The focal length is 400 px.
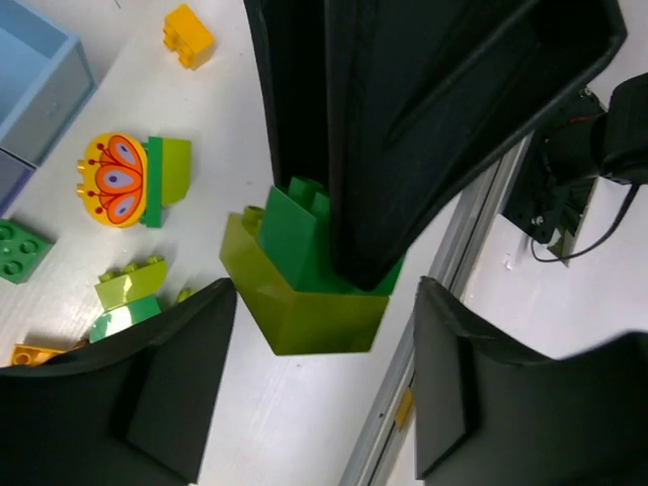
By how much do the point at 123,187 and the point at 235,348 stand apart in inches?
5.92

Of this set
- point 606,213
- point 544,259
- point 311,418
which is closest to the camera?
point 311,418

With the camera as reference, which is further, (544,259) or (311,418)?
(544,259)

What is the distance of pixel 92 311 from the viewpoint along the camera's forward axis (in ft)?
0.940

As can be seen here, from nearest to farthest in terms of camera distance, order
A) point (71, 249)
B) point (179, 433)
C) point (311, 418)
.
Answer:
point (179, 433) < point (71, 249) < point (311, 418)

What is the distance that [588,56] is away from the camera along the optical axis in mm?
86

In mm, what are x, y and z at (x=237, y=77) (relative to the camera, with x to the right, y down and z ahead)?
(-71, -139, 325)

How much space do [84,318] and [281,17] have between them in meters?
0.267

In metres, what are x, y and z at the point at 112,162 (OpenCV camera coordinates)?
(-0.141, -0.056, 0.264)

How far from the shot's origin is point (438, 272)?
40.1 cm

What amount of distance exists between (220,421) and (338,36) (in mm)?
319

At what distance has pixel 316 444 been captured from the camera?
35.2 cm

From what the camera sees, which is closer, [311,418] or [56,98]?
[56,98]

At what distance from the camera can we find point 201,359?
11.5 cm

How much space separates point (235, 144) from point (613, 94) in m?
0.340

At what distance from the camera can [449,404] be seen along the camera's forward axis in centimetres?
8.6

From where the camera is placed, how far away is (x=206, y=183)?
31.6 cm

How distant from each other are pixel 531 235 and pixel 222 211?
0.330 meters

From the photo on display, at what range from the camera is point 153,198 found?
274 millimetres

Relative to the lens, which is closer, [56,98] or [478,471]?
[478,471]

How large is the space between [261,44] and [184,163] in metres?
0.192

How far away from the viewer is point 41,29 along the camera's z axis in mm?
230

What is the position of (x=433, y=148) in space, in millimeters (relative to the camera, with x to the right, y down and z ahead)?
(25, -23, 91)
